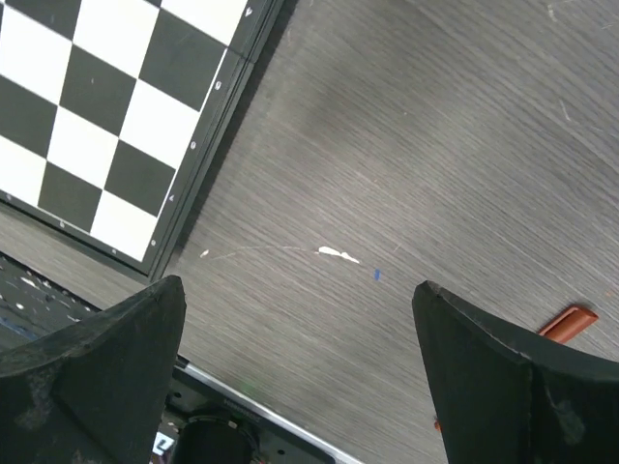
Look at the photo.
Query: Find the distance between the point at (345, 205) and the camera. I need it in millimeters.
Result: 251 millimeters.
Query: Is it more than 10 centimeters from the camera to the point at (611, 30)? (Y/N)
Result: Y.
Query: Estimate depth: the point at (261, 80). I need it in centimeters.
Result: 22.4 centimeters.
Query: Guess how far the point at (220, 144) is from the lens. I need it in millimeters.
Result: 243 millimeters.
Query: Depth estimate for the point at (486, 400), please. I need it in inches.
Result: 3.6 inches.
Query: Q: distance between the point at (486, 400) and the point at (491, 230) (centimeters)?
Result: 17.3 centimeters.
